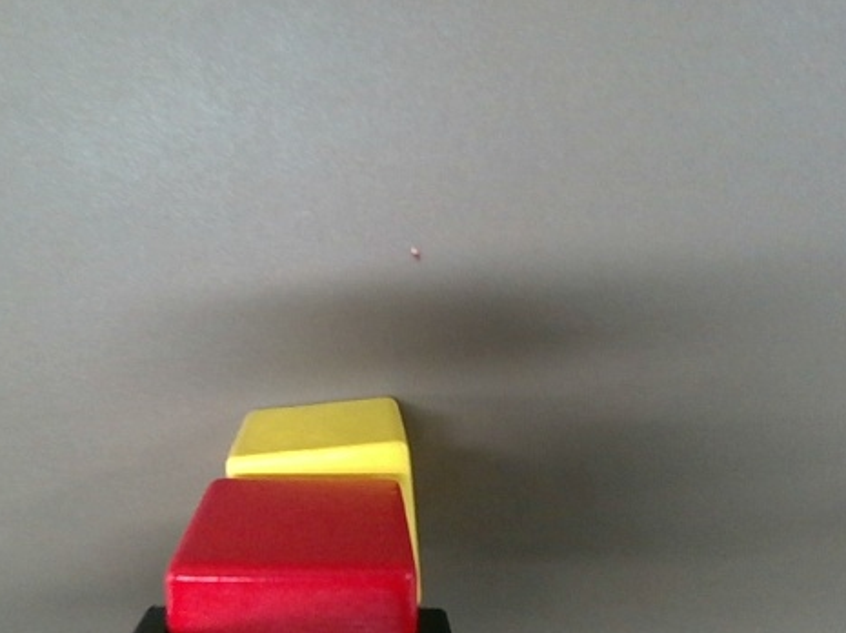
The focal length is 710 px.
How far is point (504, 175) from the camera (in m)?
0.21
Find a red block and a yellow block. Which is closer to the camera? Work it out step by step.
Red block: at (290, 575), depth ≈ 14.0 cm
Yellow block: at (355, 439), depth ≈ 19.8 cm
Comparison: 14.0 < 19.8
Closer to the camera: red block
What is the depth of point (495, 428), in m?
0.23
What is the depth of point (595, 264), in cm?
22.2
